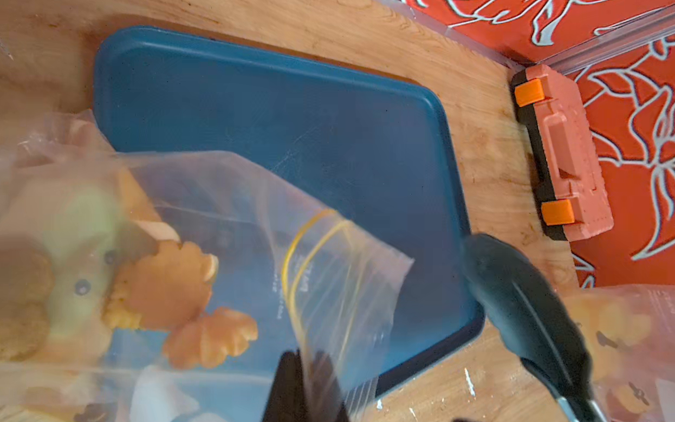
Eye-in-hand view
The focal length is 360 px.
Which lies at the greater depth: the spot at pixel 633,273 or the spot at pixel 146,41?
Answer: the spot at pixel 633,273
Can you tell how far the spot at pixel 630,91 is from the camera?
Answer: ~68.7cm
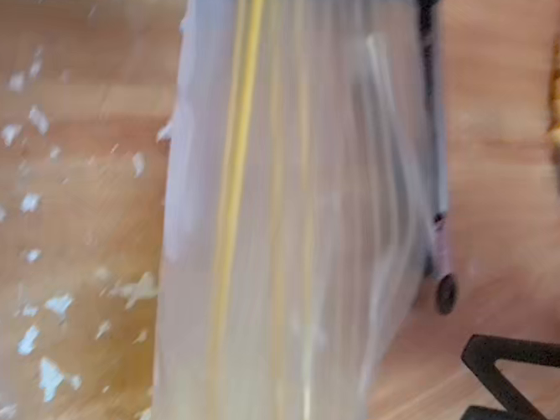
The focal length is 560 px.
Which lies at the greater depth: the spot at pixel 472,292 or the spot at pixel 117,398?
Answer: the spot at pixel 472,292
Can you tell how far the spot at pixel 436,147 is from the camera?
Answer: ~37.0cm
